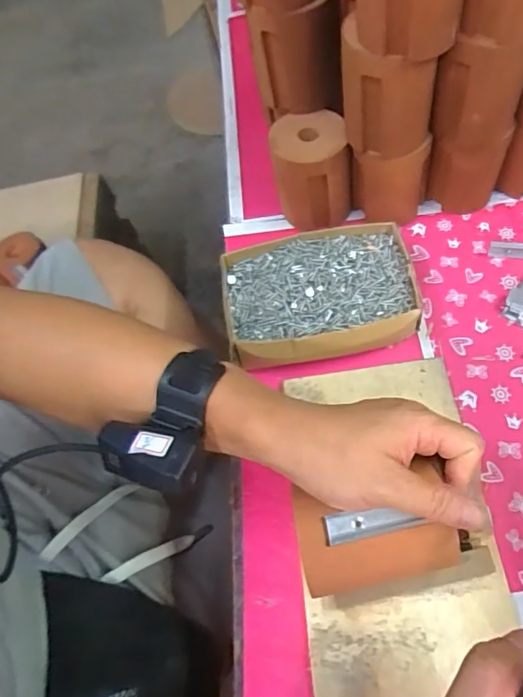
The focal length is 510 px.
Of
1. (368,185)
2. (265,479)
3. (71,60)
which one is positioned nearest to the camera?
(265,479)

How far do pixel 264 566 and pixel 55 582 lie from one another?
7.61 inches

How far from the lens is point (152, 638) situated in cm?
45.5

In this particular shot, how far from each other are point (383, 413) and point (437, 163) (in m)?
0.301

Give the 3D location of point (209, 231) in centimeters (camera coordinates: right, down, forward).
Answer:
(-13.6, -33.9, 147.3)

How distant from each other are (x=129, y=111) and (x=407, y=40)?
5.010ft

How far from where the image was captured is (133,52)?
73.00 inches

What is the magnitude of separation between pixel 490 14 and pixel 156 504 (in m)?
0.533

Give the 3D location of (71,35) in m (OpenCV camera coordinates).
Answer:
(-0.684, -1.163, 1.946)

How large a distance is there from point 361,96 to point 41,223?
2.664 ft

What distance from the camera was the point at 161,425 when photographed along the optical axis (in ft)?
1.125

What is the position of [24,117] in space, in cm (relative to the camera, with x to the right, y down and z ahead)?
(-75.4, -76.4, 176.5)

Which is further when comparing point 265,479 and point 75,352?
point 265,479

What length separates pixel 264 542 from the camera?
0.412m

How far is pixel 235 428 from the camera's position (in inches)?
13.38

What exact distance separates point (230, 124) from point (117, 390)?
16.35 inches

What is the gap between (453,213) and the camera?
53.3cm

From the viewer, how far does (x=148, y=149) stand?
1647 millimetres

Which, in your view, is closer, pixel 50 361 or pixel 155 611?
pixel 50 361

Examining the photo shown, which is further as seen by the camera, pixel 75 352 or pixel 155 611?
pixel 155 611

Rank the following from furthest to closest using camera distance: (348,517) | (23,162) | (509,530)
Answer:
(23,162) → (509,530) → (348,517)

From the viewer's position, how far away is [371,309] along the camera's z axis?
438 mm

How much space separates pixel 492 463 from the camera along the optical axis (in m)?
0.402
